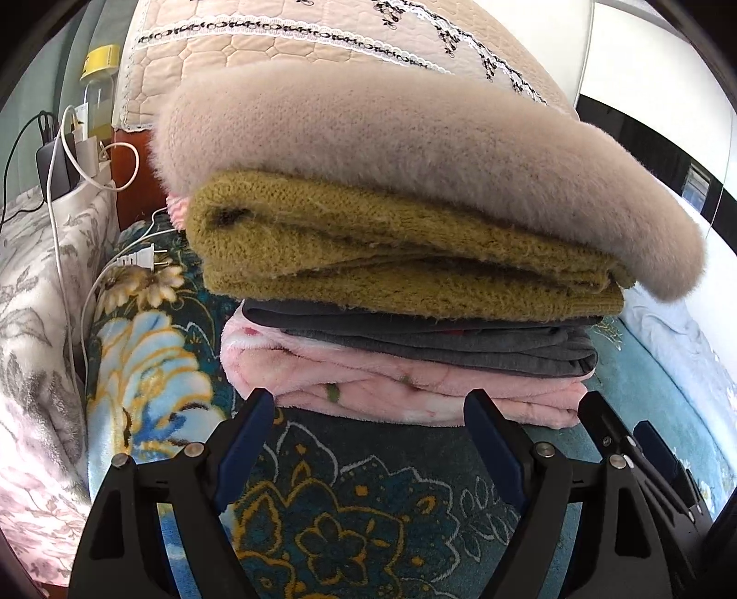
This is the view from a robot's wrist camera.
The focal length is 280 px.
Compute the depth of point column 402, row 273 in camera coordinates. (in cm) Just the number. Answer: 12.2
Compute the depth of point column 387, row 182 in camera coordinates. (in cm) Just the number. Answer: 8.7
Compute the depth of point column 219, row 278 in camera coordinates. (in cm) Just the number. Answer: 10.6
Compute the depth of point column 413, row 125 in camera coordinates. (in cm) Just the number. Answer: 7.1
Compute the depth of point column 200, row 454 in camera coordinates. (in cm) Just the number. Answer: 6.6
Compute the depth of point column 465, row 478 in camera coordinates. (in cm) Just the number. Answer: 16.3
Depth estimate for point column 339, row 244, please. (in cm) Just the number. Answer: 10.3
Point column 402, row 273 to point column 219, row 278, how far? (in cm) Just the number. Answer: 7.9
